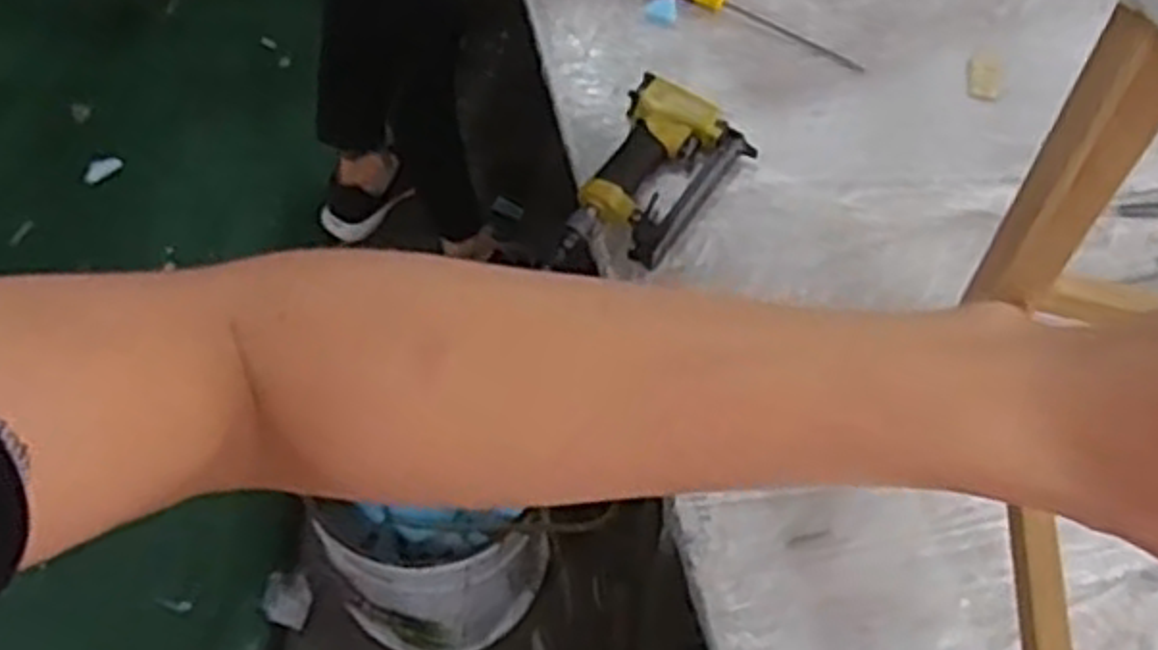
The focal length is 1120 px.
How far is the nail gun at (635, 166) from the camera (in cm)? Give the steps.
Endpoints: (657, 75), (556, 269)
True size ~ 21.4 cm
Size in pixels = sqrt((657 - 556)**2 + (269 - 75)**2) = 219 px
Depth = focal length * true size / size in pixels = 1120 * 21.4 / 219 = 109.4 cm
